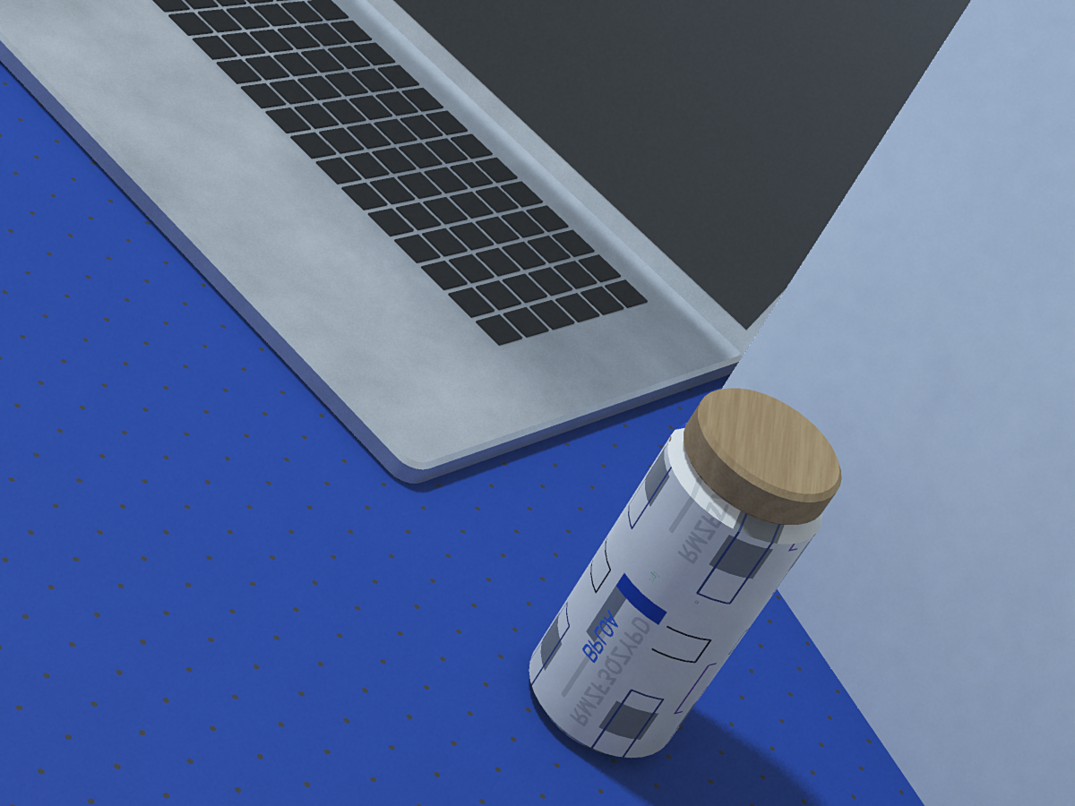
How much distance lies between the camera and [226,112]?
102.7 cm

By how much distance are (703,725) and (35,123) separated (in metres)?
0.393

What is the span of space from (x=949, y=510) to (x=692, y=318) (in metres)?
0.228

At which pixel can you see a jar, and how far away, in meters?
(684,572), 0.769 meters

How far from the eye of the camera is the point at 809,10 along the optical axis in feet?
3.573

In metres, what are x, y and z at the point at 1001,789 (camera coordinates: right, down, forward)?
(0.179, 0.149, 0.857)

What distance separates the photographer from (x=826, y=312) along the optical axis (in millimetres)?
932

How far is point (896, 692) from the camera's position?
90.0 centimetres

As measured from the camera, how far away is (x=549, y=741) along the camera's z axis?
820 mm

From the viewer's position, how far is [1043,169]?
84.1cm

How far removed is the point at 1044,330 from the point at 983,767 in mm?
172

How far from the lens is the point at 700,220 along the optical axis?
3.562 ft

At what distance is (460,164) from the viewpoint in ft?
3.553

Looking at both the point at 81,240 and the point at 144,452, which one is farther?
the point at 81,240

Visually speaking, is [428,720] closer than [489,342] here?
Yes

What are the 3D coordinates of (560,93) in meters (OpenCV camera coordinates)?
(0.012, -0.156, 1.123)

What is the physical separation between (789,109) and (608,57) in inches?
3.90

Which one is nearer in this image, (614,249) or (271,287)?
(271,287)
